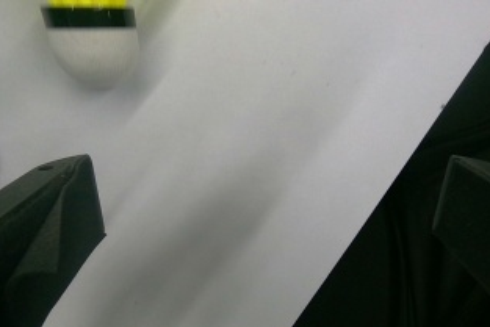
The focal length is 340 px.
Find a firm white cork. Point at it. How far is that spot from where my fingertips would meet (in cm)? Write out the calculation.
Where the fingertips would meet: at (268, 173), depth ≈ 10.8 cm
Firm white cork: at (93, 55), depth ≈ 10.2 cm
Forward = object depth - fingertip depth = 10.2 - 10.8 = -0.6 cm
Right of the fingertips ≈ -5.3 cm
Down from the fingertips ≈ -3.6 cm
Total distance = sqrt(forward^2 + right^2 + down^2) = sqrt((-0.6)^2 + (-5.3)^2 + (-3.6)^2) = 6.4 cm
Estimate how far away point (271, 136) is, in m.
0.14
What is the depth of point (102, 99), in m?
0.12
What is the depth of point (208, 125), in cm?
13.6
